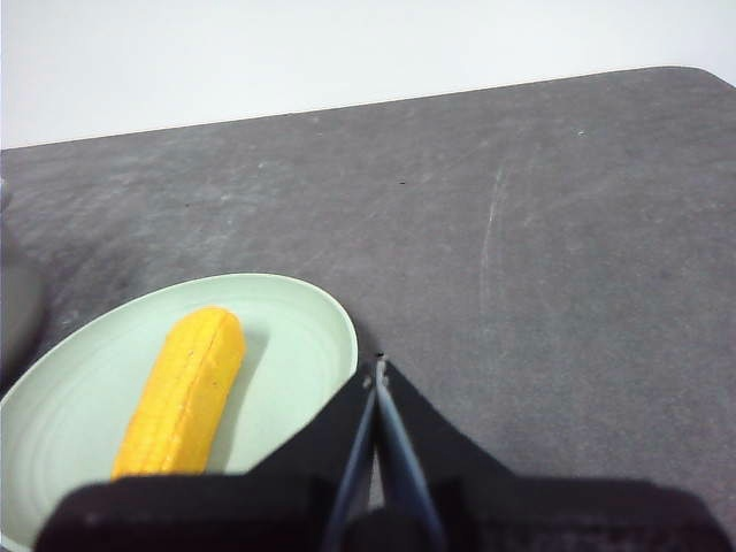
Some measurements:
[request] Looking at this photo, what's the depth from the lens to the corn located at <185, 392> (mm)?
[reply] The depth is 256 mm.
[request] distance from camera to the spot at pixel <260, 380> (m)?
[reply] Looks like 0.307 m.
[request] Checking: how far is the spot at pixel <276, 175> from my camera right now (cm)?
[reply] 57.9 cm, roughly.
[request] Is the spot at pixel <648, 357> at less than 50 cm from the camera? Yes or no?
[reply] Yes.
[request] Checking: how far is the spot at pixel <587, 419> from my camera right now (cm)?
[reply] Somewhere near 25.6 cm.
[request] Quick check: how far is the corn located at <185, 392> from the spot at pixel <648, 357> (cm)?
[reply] Somewhere around 24.2 cm.
